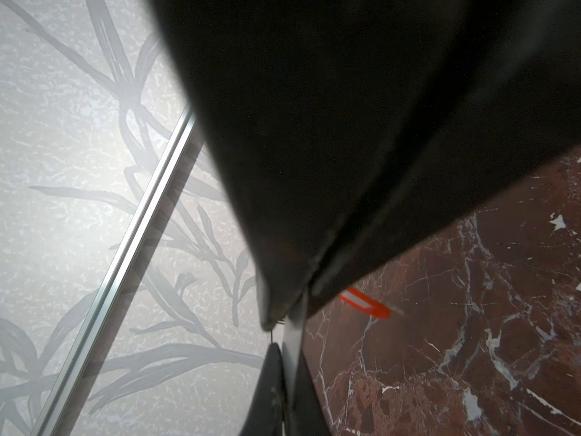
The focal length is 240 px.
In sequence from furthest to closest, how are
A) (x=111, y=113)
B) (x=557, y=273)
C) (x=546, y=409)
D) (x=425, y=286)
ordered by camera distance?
(x=111, y=113)
(x=425, y=286)
(x=557, y=273)
(x=546, y=409)

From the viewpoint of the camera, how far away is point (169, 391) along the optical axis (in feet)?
1.69

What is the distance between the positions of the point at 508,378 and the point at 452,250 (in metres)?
0.12

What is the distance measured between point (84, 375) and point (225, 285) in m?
0.30

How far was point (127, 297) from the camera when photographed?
49.9 cm

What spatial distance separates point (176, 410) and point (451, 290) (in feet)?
1.89

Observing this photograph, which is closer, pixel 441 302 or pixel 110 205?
pixel 441 302

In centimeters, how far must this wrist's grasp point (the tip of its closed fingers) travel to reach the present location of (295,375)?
2.3

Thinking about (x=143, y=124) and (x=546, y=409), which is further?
(x=143, y=124)

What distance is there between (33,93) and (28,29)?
0.12 m

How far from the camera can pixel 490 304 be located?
0.22m

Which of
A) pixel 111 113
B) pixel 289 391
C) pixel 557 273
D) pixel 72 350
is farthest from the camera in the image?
pixel 111 113

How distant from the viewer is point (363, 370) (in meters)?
0.33

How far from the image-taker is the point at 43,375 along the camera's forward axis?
18.07 inches

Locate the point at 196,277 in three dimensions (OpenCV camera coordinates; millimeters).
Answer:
(-208, 122, 537)

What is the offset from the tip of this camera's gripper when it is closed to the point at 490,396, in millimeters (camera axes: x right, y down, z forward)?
(162, 82, 103)

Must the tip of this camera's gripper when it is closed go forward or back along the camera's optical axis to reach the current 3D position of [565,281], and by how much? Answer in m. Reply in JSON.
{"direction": "forward", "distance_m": 0.089}

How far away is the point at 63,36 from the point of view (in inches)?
18.78

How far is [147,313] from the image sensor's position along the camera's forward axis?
1.671ft

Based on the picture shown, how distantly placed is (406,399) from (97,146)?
0.65 metres

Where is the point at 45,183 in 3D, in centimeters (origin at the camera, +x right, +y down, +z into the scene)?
(-47.3, -6.3, 46.6)

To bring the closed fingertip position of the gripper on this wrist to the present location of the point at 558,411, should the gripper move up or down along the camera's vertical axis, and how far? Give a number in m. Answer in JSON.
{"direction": "down", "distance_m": 0.068}

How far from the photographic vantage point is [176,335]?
0.52 m

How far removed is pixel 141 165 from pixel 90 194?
0.11m

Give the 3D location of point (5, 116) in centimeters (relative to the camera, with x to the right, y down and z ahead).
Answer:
(-53.3, -17.7, 45.0)

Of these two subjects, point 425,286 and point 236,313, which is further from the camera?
point 236,313

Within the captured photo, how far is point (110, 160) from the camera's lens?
49.7 centimetres
